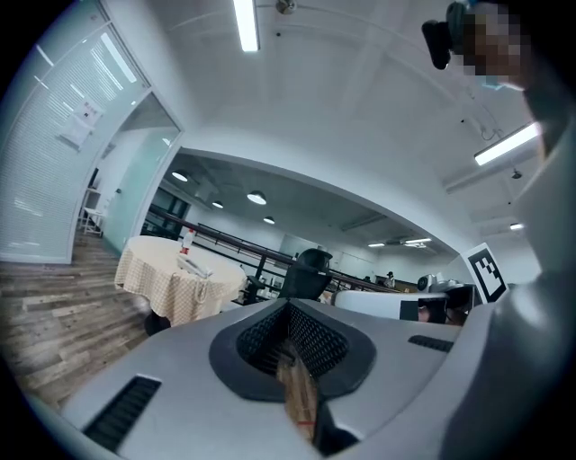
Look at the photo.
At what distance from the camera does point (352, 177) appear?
1.782 m
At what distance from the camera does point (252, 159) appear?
1.778 m
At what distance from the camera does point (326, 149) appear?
1.825 m
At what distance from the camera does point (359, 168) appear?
1.801 m
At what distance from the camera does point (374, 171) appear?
1.803 m
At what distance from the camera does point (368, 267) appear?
6.695 m
